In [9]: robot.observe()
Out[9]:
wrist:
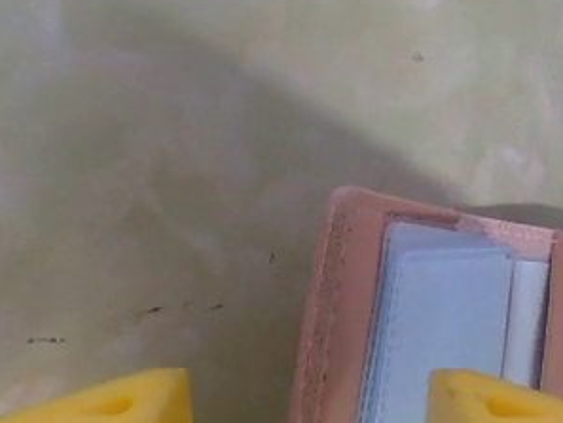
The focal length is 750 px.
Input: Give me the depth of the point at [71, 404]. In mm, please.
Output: 83
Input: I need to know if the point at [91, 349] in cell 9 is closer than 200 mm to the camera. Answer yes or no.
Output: Yes.
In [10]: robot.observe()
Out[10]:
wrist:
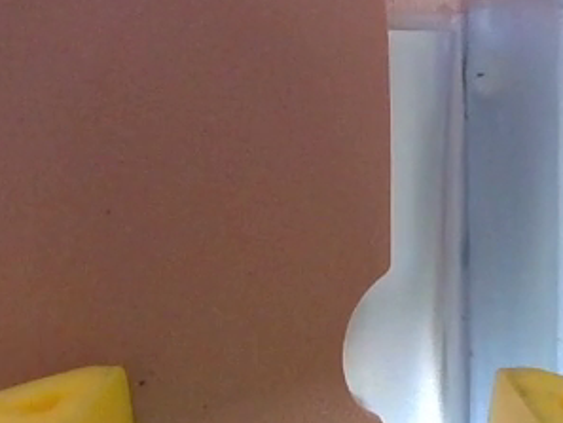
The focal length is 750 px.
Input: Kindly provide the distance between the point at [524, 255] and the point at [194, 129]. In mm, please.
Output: 56
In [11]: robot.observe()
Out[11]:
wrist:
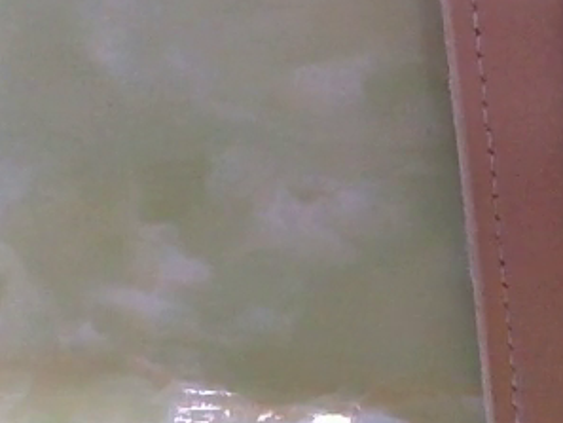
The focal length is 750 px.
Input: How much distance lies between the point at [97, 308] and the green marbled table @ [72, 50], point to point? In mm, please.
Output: 37
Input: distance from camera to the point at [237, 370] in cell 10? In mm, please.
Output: 102
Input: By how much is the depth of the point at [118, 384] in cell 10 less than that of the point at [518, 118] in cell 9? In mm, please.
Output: 81
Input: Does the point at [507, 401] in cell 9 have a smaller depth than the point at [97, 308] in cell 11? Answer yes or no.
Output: Yes.
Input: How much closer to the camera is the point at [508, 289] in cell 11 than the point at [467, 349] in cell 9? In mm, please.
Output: 45
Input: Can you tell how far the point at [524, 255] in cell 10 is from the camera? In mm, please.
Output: 115
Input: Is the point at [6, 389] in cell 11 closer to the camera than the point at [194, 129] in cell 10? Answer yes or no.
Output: No.
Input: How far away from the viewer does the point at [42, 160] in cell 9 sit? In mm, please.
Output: 106
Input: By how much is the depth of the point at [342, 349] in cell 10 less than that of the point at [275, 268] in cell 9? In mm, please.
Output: 27
